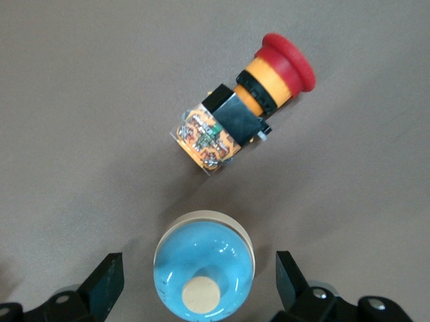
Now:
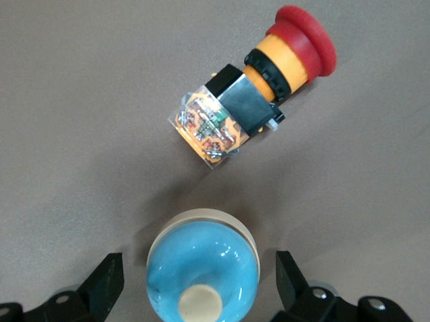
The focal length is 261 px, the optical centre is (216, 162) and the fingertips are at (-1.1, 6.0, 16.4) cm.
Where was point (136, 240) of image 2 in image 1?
[143, 239]
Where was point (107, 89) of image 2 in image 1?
[115, 106]
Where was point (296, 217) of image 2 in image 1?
[288, 217]
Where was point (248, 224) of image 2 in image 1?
[245, 223]
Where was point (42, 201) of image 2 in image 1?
[60, 206]
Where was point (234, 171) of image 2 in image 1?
[230, 176]
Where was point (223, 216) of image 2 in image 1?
[221, 217]
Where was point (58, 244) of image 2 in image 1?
[74, 244]
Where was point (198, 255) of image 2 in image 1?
[199, 251]
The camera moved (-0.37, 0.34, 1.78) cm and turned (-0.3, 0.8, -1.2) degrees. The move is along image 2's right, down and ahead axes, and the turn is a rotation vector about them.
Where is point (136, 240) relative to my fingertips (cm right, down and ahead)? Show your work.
Same point in image 1: (143, 239)
Lens distortion: small
Corrected for the turn = (143, 239) rotated by (0.3, -0.8, 1.2) degrees = (138, 236)
Shift in y = 236 - 240 = -4 px, too small to triangulate
Depth ≈ 15.5 cm
Right of the camera = (x - centre x) × depth / focal length = (136 - 216) × 15.5 / 261 = -4.8 cm
Down from the camera = (y - centre y) × depth / focal length = (240 - 162) × 15.5 / 261 = 4.6 cm
Offset = (right, down, depth) - fingertips = (-4.8, 4.6, 15.5) - (-1.1, 6.0, 16.4) = (-3.7, -1.4, -0.9) cm
Would the fingertips close on that exact spot? maybe
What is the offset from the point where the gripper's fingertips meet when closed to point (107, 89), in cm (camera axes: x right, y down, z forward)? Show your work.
Same point in image 1: (115, 106)
Lens distortion: small
Corrected for the turn = (115, 106) rotated by (0.3, -0.8, 1.2) degrees = (112, 102)
Shift in y = 102 - 89 = 13 px
Pixels from centre = 102 - 162 = -60 px
Depth = (focal length × move down - pixels from centre × move ahead) / shift = (261 × 0.34 - (-60) × 1.78) / 13 = (88.74 - (-106.8)) / 13 = 195.54 / 13 = 15.0 cm
Right of the camera = (x - centre x) × depth / focal length = (107 - 216) × 15.0 / 261 = -6.3 cm
Down from the camera = (y - centre y) × depth / focal length = (89 - 162) × 15.0 / 261 = -4.2 cm
Offset = (right, down, depth) - fingertips = (-6.3, -4.2, 15.0) - (-1.1, 6.0, 16.4) = (-5.2, -10.2, -1.4) cm
Would the fingertips close on that exact spot? no
